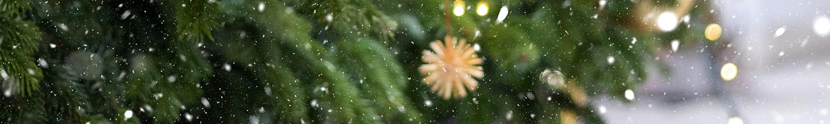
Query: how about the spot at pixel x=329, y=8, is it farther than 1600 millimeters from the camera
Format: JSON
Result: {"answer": false}
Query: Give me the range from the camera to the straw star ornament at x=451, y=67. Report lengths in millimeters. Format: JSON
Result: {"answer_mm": 1050}
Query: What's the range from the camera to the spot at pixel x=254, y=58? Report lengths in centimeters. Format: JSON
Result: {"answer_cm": 94.6}
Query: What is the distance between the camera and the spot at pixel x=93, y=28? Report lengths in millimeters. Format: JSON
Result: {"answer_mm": 934}
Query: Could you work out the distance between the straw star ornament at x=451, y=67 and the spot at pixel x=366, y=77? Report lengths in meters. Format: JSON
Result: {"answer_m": 0.130}
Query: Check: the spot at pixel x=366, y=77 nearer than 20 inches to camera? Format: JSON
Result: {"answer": false}
